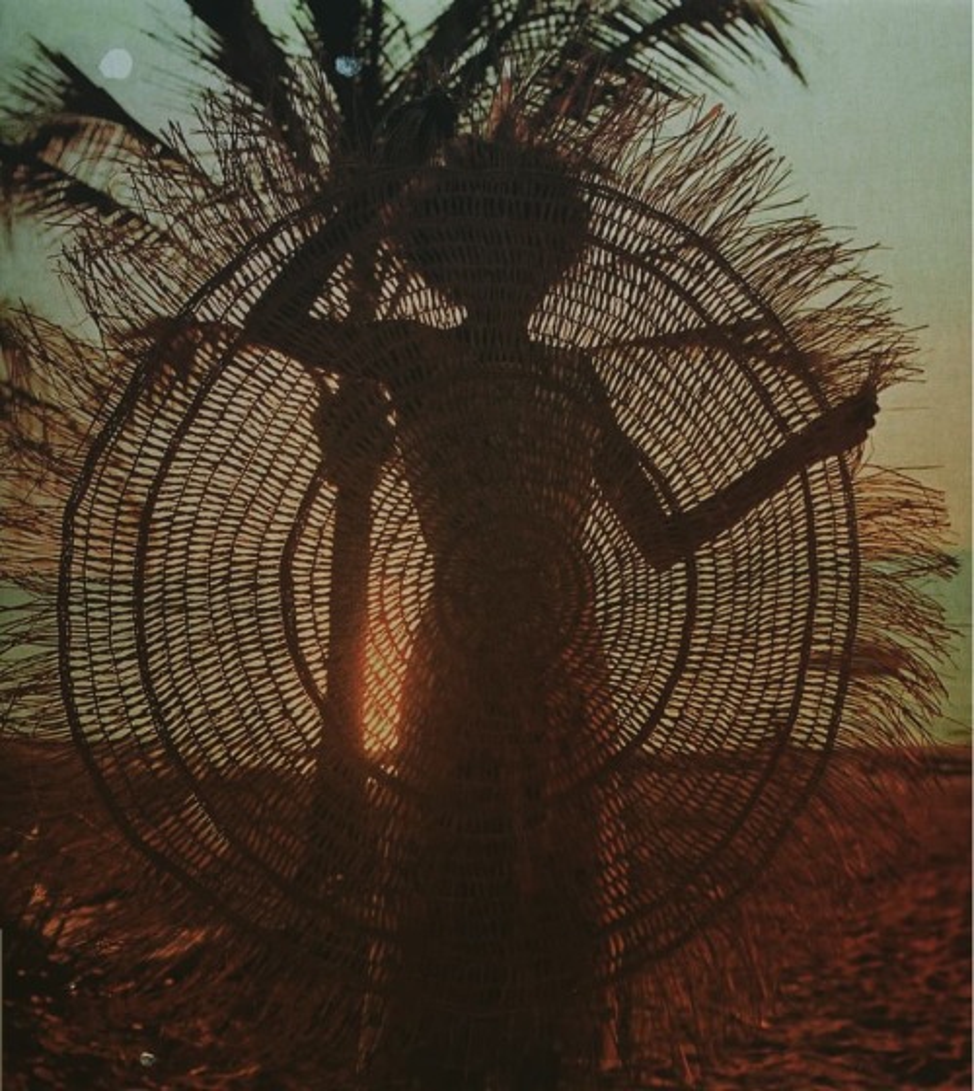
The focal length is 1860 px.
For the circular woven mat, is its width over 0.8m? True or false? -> true
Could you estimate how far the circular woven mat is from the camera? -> I'd say 2.29m.
